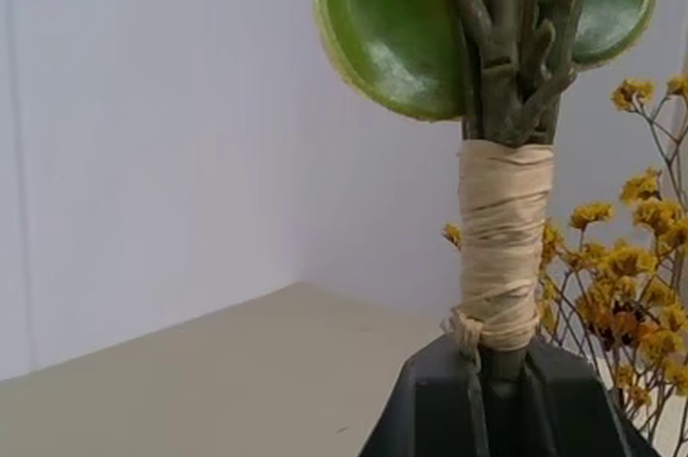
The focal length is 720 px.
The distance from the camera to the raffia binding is 9 centimetres.
